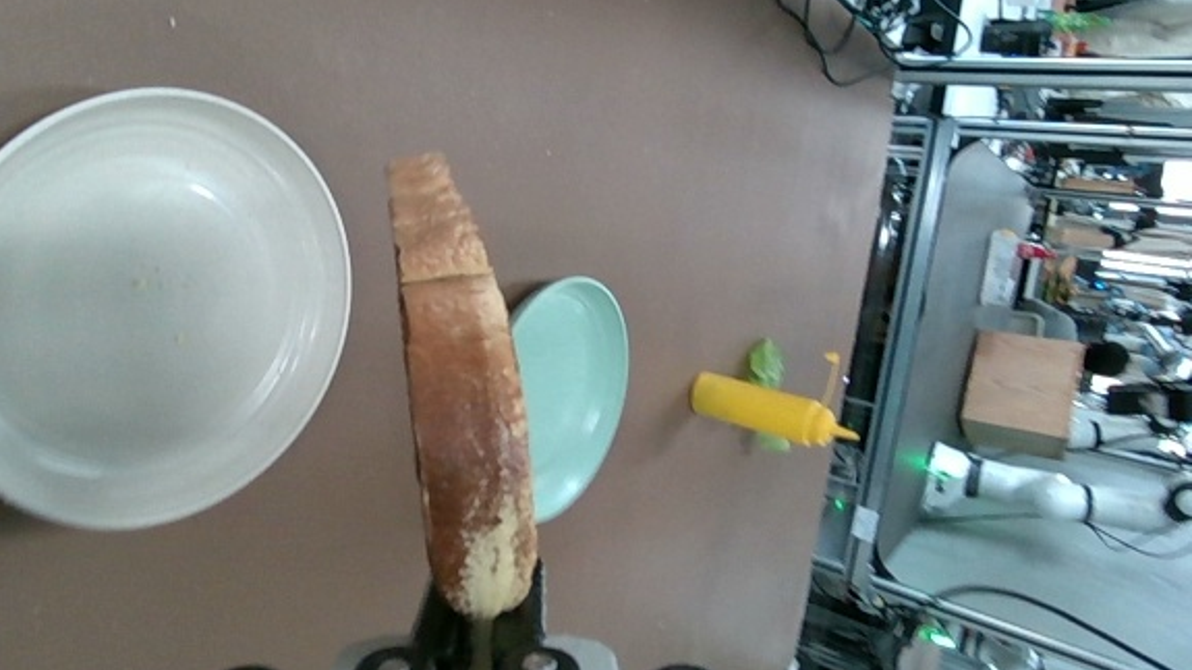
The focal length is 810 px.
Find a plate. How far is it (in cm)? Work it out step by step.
Position in the image: (135, 295)
Opposite edges: (132, 90), (132, 525)
Apparent span = 525 - 90 = 435 px
Physical span ≈ 19.8 cm
Distance from the camera = focal length · physical span / apparent span = 810 · 19.8 / 435 = 36.9 cm
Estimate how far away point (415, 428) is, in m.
0.127
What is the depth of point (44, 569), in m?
0.362
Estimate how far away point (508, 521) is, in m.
0.126
